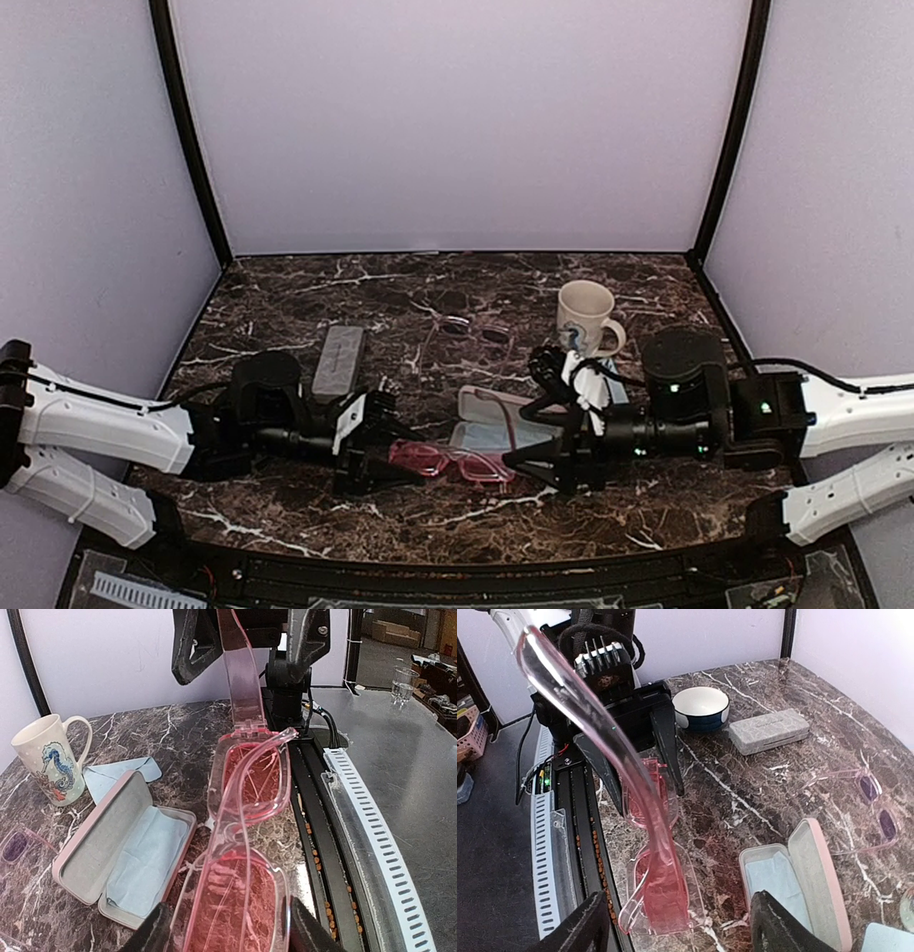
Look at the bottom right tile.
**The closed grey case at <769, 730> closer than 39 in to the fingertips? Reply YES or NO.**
YES

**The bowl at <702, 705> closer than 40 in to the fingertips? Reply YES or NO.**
YES

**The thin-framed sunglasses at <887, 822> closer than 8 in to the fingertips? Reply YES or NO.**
NO

